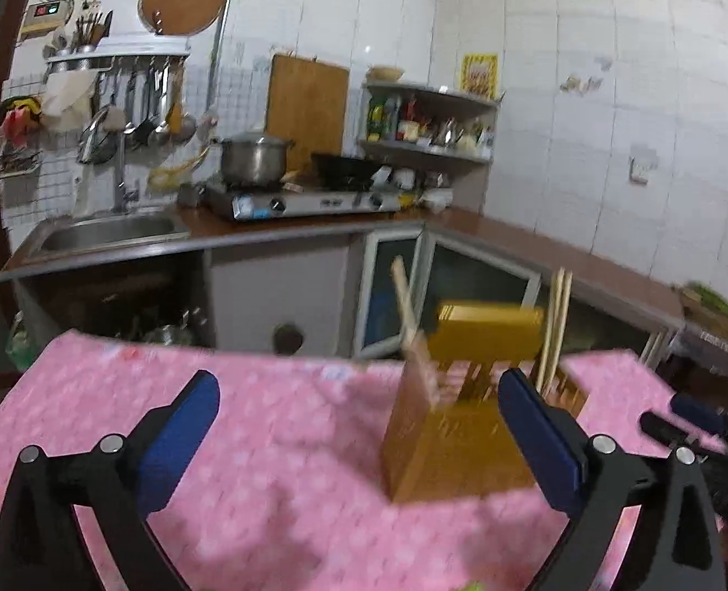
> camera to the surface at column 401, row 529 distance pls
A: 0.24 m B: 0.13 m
A
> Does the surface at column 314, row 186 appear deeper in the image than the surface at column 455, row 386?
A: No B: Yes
B
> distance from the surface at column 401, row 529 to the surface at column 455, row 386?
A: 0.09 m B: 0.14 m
B
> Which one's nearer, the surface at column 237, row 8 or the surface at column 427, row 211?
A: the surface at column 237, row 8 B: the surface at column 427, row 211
A
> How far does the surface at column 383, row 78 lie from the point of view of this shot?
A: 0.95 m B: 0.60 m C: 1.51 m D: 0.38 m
C
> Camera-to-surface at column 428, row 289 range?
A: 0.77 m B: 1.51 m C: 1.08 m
B
